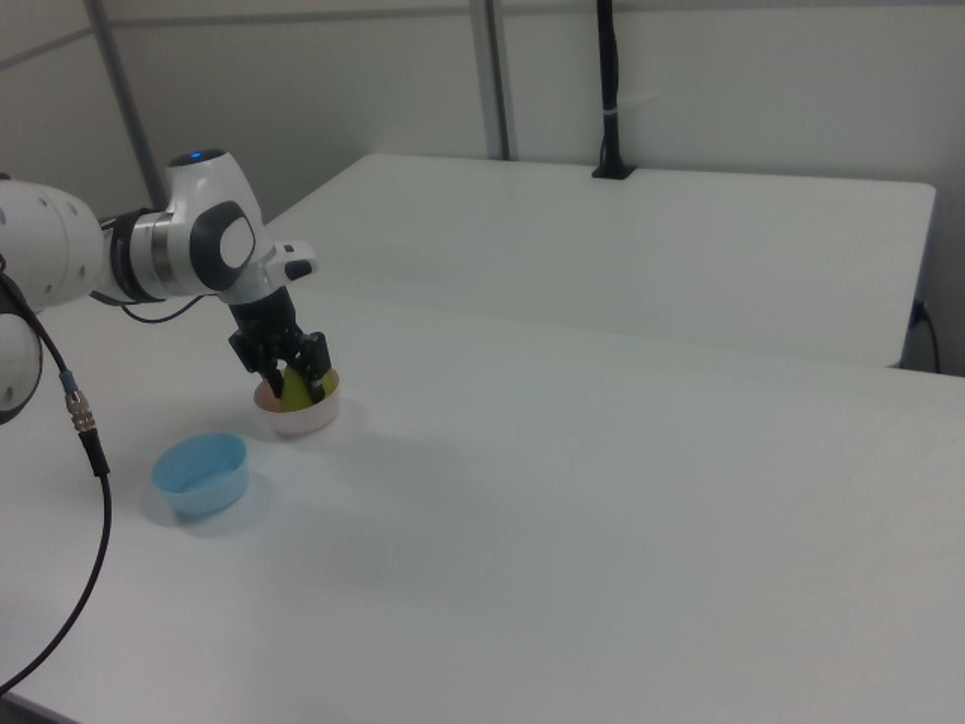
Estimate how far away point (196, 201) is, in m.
1.007
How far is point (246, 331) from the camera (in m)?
1.154
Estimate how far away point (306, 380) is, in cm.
120.8
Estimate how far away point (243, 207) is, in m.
1.067
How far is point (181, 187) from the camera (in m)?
1.017
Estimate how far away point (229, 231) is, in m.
1.011
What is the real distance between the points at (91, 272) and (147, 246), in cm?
19.7
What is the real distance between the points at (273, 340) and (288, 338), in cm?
2.6
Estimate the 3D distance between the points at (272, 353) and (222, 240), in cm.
23.9
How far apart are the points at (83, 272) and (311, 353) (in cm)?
40.6
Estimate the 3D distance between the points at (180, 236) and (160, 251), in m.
0.028
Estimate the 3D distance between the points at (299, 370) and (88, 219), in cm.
43.8
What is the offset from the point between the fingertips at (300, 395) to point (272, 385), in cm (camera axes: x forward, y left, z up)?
-0.6, 3.8, 1.5
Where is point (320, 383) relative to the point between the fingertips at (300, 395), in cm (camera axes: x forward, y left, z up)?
-3.1, -3.2, 1.7
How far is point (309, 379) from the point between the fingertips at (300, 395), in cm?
6.0
